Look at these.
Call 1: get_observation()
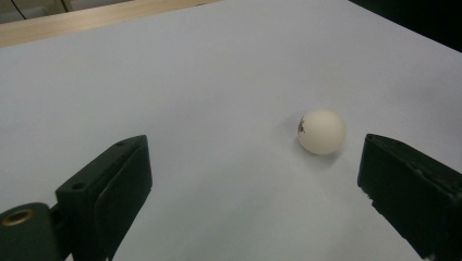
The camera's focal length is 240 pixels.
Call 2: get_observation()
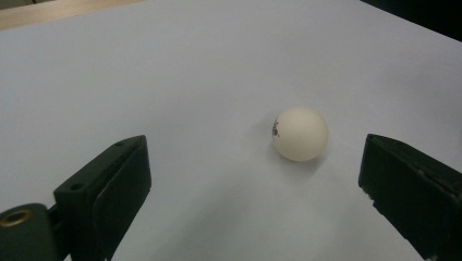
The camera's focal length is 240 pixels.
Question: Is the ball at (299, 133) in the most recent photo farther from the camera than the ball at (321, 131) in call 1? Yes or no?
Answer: no

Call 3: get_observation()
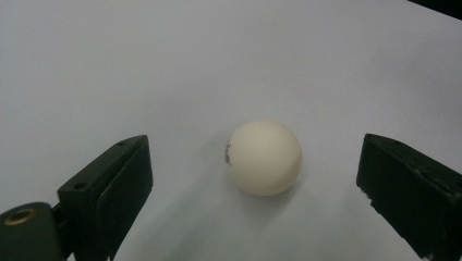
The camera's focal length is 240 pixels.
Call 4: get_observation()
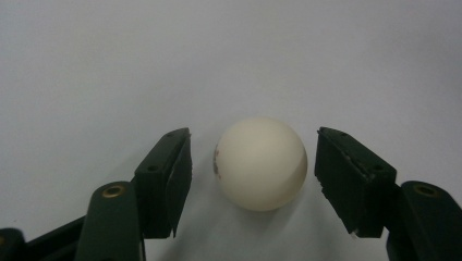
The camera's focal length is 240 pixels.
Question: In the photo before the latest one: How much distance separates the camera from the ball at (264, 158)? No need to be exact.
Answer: around 4 inches

